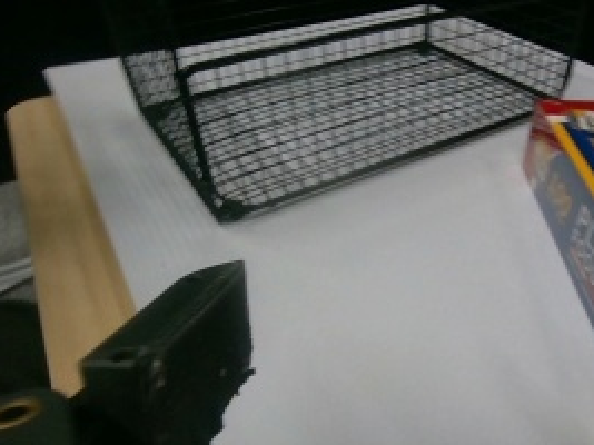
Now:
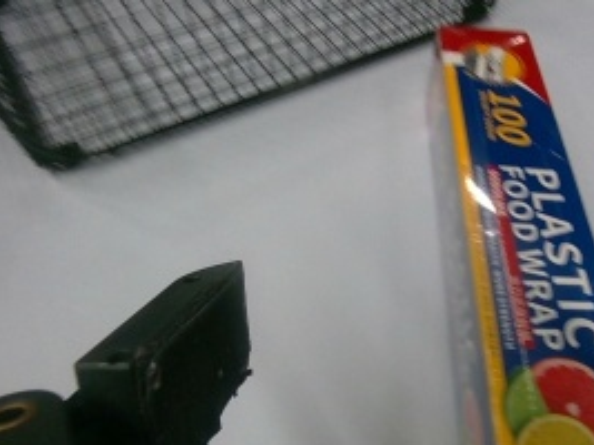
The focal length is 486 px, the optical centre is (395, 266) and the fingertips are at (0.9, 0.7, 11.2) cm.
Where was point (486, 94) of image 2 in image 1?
out of view
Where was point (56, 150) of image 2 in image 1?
[226, 203]
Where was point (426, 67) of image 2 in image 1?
[515, 143]
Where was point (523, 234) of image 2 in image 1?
out of view
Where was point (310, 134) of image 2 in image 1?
[433, 190]
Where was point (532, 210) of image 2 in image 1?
out of view
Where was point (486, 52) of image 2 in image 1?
[582, 114]
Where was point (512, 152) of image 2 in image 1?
out of view
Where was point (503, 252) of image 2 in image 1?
out of view
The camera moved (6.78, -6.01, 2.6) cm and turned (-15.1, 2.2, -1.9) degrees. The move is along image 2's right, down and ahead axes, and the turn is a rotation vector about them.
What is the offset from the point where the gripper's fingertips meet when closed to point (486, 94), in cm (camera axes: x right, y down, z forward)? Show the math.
Same point in image 1: out of view, so can't triangulate
Depth by eye ≈ 23.7 cm
Right of the camera = (x - centre x) * depth / focal length = (486 - 395) * 23.7 / 486 = 4.4 cm
Down from the camera = (y - centre y) * depth / focal length = (94 - 266) * 23.7 / 486 = -8.4 cm
From the fingertips = (right, down, depth) - fingertips = (4.4, -8.4, 23.7) - (0.9, 0.7, 11.2) = (3.5, -9.1, 12.5) cm
Between the fingers? no
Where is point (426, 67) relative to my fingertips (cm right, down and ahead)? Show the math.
Same point in image 1: (515, 143)
Lens distortion: small
With the camera's turn undone = (515, 143) rotated by (15.1, -2.2, 1.9) degrees = (514, 0)
Parallax in x = 514 - 426 = 88 px
Pixels from centre = 514 - 395 = 119 px
Depth = (focal length * move right - pixels from centre * move ahead) / parallax = (486 * 6.78 - 119 * 2.6) / 88 = (3295.08 - 309.4) / 88 = 2985.68 / 88 = 33.9 cm
Right of the camera = (x - centre x) * depth / focal length = (426 - 395) * 33.9 / 486 = 2.2 cm
Down from the camera = (y - centre y) * depth / focal length = (67 - 266) * 33.9 / 486 = -13.9 cm
From the fingertips = (right, down, depth) - fingertips = (2.2, -13.9, 33.9) - (0.9, 0.7, 11.2) = (1.3, -14.6, 22.7) cm
Between the fingers? no
